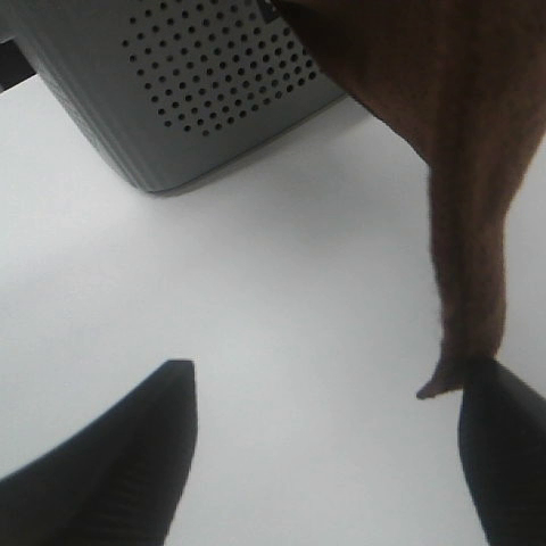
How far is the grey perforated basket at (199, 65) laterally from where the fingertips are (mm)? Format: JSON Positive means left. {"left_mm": 63}
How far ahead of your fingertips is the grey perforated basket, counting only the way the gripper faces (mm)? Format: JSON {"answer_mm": 216}
